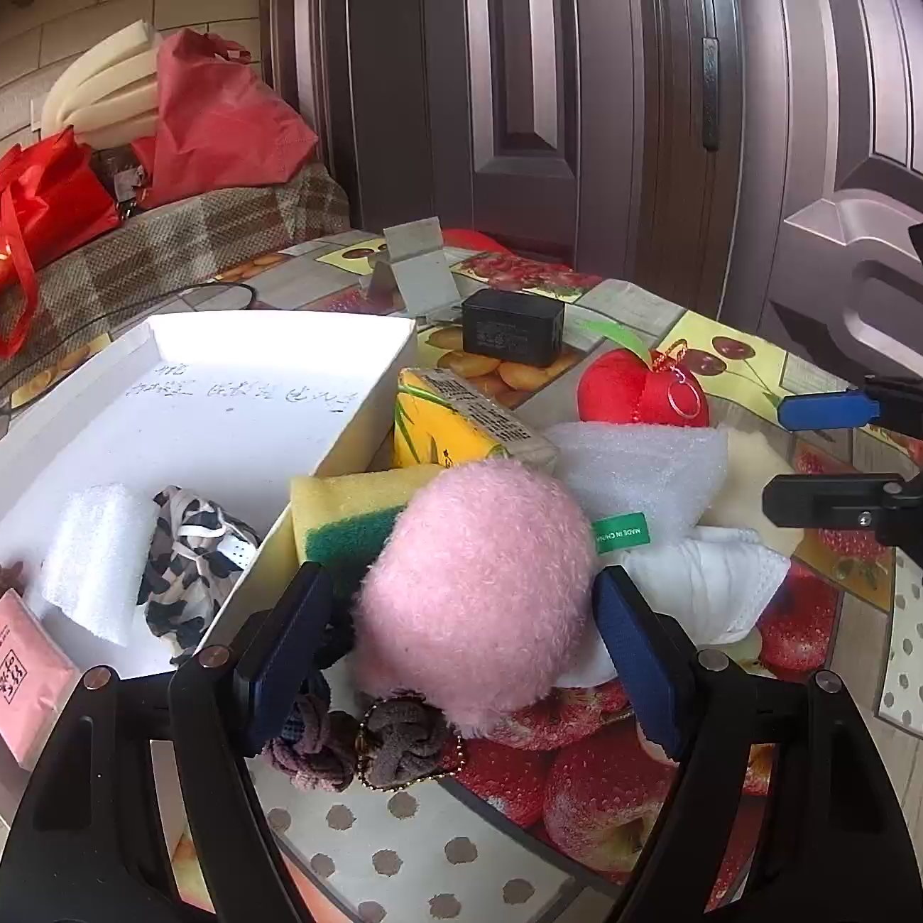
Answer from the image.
Q1. How wide must the gripper open to fit around the pink fluffy plush? Answer in a sentence.
A1. Side to side, the width of the pink fluffy plush is about 5.5 cm.

Q2. what depth is the white box at
Answer in a sentence.
A2. The scene depth at the white box is 24.9 cm.

Q3. Is the pink fluffy plush nearer to the camera than the black-and-white cloth, or the other way round? Answer in a sentence.
A3. Of the two, the black-and-white cloth and the pink fluffy plush, the one nearest the camera is the pink fluffy plush.

